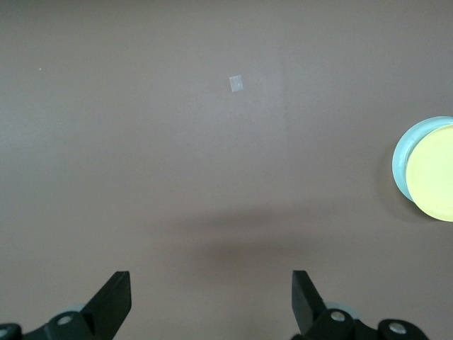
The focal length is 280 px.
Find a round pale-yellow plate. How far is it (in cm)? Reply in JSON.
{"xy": [429, 163], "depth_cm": 50.3}
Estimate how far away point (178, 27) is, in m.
0.54
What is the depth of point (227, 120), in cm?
55.2
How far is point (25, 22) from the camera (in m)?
0.56
